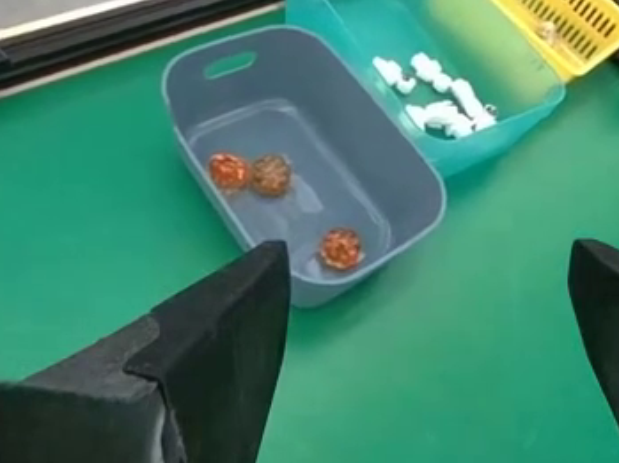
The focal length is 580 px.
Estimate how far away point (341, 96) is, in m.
0.353
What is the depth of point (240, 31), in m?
0.417
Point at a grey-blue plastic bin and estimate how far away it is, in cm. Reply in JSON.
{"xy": [302, 164], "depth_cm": 36.4}
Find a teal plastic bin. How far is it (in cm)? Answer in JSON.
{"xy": [415, 22], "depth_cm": 47.9}
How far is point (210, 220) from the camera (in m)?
0.331
